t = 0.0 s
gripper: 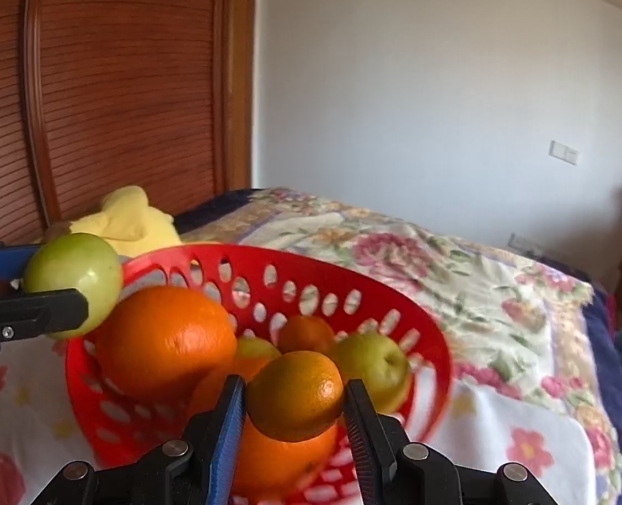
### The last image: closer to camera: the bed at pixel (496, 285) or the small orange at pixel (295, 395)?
the small orange

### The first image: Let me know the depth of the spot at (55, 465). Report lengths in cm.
Its depth is about 17.0 centimeters.

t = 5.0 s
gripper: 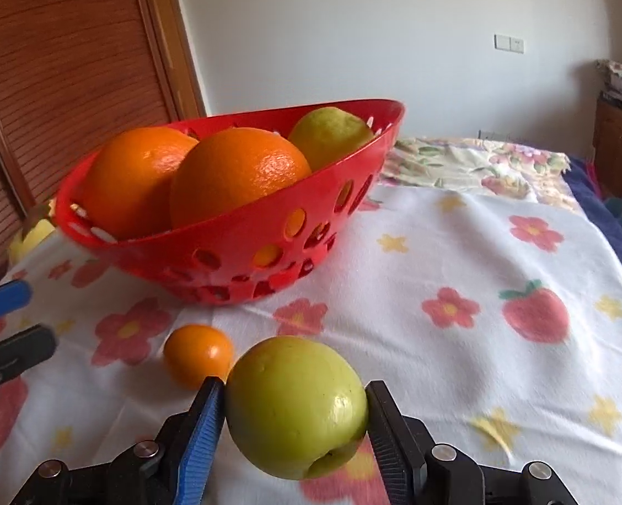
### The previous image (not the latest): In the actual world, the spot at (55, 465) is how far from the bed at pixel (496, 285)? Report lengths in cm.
Somewhere around 115.3 centimeters.

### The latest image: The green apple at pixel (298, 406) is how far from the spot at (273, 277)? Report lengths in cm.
My estimate is 11.1 centimeters.

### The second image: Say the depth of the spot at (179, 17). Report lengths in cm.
Maybe 176.3 centimeters.

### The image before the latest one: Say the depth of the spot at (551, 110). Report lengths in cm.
Depth: 139.3 centimeters.

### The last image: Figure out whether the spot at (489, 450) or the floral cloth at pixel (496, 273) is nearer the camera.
The spot at (489, 450) is closer.

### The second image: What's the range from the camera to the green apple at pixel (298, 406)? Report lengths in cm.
Maybe 8.9 centimeters.

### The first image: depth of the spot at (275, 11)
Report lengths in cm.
About 184.7 centimeters.

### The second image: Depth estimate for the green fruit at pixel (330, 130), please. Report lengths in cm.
Roughly 19.5 centimeters from the viewpoint.

